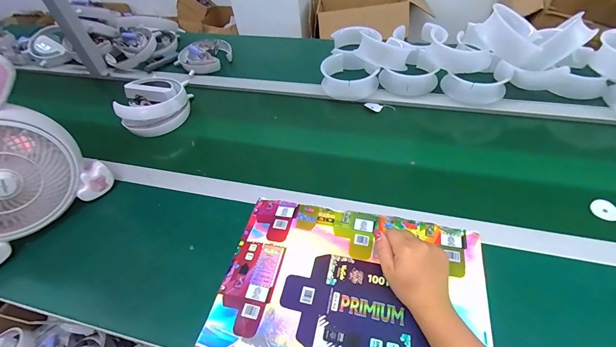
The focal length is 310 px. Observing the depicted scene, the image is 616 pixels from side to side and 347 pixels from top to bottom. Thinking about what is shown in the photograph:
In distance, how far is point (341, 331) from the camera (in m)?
0.407

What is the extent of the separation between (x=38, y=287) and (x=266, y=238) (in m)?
0.413

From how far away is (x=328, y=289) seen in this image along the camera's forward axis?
449mm

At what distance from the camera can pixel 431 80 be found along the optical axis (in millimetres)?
738

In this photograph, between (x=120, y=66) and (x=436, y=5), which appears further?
(x=436, y=5)

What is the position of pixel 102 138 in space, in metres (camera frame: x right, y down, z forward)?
(-0.598, -0.101, 0.903)

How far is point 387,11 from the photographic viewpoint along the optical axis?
60.97 inches

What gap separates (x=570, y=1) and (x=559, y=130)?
893 mm

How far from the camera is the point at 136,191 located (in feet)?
2.041

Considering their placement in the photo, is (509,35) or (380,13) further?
(380,13)

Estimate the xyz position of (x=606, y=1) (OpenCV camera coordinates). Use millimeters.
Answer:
(1184, -684, 1232)

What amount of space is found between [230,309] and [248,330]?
0.040 metres

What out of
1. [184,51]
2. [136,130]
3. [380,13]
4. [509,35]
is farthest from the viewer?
[380,13]

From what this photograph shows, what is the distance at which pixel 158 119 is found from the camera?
28.60 inches

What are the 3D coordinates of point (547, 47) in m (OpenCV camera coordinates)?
(0.515, -0.271, 0.667)

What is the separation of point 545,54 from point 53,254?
1058 mm

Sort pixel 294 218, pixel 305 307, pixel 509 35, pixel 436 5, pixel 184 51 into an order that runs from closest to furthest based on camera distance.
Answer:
1. pixel 305 307
2. pixel 294 218
3. pixel 509 35
4. pixel 184 51
5. pixel 436 5

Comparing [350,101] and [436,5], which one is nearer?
[350,101]

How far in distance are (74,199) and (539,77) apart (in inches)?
39.07

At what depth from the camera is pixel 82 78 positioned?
105.2 centimetres

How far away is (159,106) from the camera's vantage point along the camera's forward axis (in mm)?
702

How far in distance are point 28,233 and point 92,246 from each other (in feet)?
0.325

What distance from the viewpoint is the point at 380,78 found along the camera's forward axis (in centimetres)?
77.4
